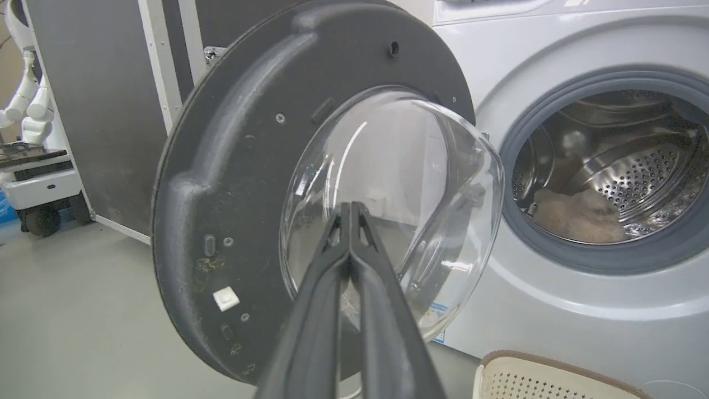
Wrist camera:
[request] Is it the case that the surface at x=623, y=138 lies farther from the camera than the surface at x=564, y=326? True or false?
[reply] true
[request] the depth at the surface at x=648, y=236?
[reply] 469 mm
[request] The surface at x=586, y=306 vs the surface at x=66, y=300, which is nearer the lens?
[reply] the surface at x=586, y=306
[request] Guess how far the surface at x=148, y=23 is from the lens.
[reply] 565 mm
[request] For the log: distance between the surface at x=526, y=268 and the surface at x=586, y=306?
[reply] 120 mm
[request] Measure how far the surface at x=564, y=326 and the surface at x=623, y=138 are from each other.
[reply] 508 mm
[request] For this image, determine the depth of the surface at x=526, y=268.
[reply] 538 mm
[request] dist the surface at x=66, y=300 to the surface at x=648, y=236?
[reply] 1676 mm
